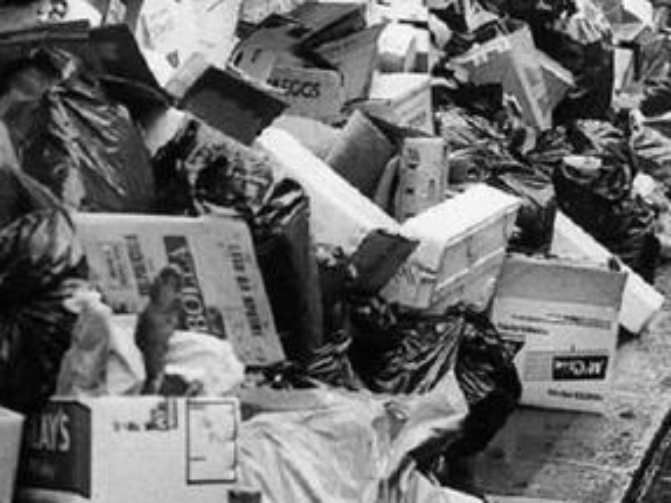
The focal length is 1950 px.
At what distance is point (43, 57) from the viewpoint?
4.86 metres

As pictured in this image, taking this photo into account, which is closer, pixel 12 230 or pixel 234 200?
pixel 12 230

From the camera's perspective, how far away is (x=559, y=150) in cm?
910

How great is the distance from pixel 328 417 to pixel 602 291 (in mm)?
2912

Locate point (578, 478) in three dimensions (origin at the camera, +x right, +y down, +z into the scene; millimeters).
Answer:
(736, 689, 6007)

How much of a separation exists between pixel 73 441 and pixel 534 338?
358 centimetres

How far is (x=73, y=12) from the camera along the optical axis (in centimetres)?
535

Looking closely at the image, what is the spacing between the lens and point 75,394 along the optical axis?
11.1 feet

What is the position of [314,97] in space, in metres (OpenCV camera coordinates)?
(-0.08, -0.57, 7.22)

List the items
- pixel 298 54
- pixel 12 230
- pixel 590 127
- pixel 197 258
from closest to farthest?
1. pixel 12 230
2. pixel 197 258
3. pixel 298 54
4. pixel 590 127

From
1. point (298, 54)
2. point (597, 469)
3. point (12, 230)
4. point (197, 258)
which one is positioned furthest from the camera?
point (298, 54)

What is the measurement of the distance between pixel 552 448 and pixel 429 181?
97 cm

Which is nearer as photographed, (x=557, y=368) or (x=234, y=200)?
(x=234, y=200)

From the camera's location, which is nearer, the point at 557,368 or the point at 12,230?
the point at 12,230

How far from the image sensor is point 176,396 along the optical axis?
11.2 ft

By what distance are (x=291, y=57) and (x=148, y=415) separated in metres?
4.19

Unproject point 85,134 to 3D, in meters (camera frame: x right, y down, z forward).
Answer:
(-0.60, -0.28, 4.64)

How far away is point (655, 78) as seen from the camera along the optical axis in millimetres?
13838

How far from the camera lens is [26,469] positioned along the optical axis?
342cm

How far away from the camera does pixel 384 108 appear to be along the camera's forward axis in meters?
7.25

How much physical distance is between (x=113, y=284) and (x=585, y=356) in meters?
2.91

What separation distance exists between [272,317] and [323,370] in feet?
0.71

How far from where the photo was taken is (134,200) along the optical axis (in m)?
4.68
